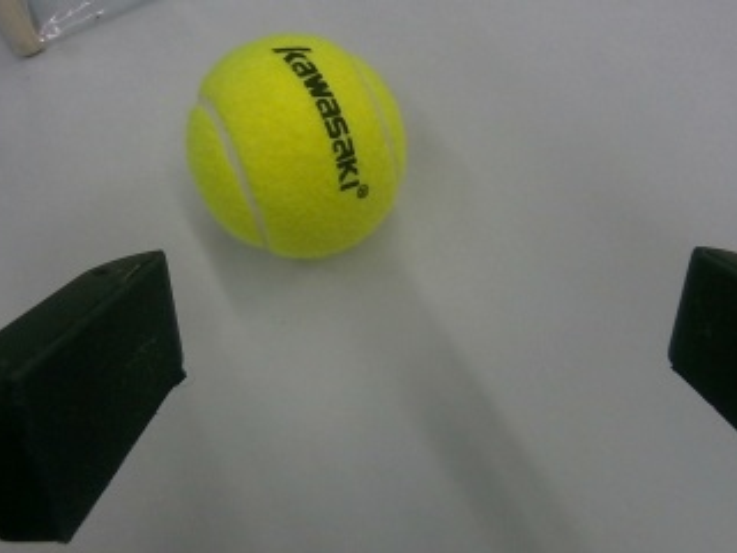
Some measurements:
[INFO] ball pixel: (295, 139)
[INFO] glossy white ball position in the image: can't see any glossy white ball
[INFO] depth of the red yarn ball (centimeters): not in frame
